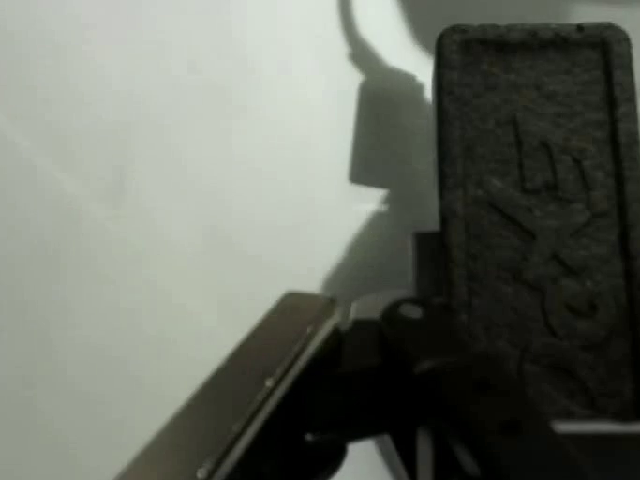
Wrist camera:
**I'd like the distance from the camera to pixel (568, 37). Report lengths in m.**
0.160 meters

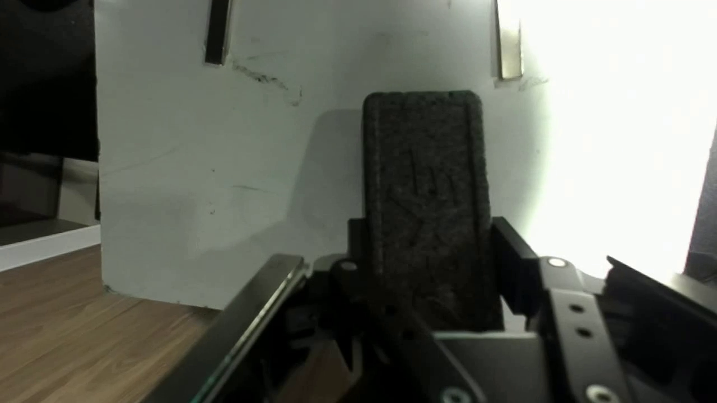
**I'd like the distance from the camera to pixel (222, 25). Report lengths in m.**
0.211 meters

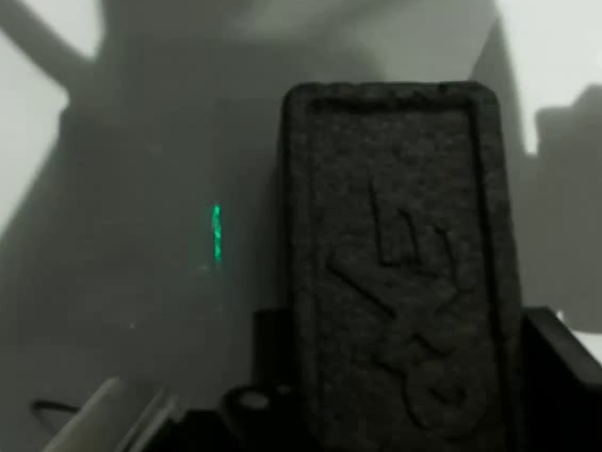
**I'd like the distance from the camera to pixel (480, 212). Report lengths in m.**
0.167 meters

